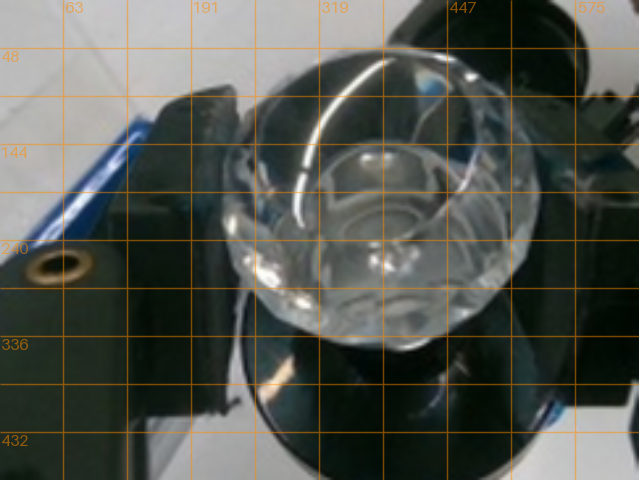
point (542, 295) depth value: 10 cm
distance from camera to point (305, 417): 10 cm
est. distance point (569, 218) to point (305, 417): 5 cm
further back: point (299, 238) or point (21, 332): Point (299, 238)
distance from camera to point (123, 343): 7 cm
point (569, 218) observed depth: 9 cm
